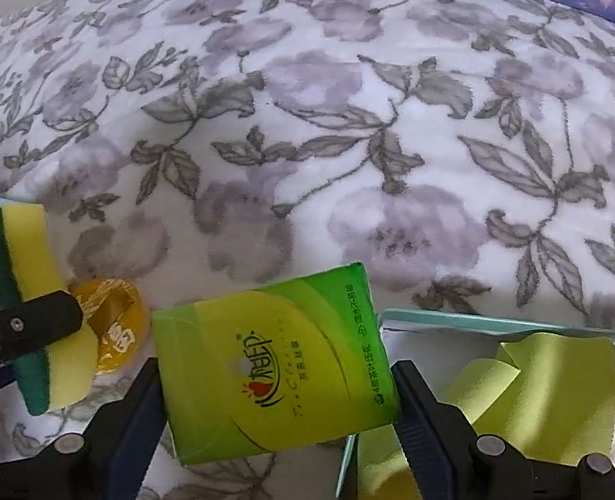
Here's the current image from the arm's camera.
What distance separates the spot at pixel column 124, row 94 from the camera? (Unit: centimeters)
26.2 centimeters

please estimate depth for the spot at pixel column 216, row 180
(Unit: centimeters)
21.9 centimeters

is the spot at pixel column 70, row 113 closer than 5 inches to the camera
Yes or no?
no

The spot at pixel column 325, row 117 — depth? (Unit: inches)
8.8 inches

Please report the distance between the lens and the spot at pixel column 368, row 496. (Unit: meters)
0.121 meters

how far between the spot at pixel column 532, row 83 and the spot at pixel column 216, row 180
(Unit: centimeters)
21.3 centimeters

